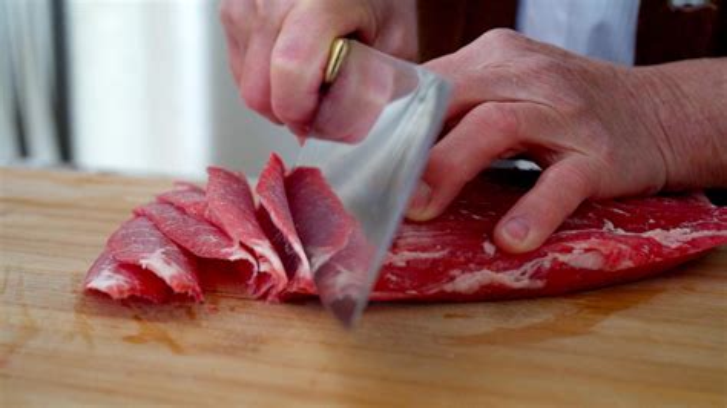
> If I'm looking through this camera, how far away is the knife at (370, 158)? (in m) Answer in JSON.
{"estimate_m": 0.571}
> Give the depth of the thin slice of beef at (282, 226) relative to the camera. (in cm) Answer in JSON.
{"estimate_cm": 59.8}
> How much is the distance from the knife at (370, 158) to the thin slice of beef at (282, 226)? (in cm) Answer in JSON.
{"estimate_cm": 5.6}
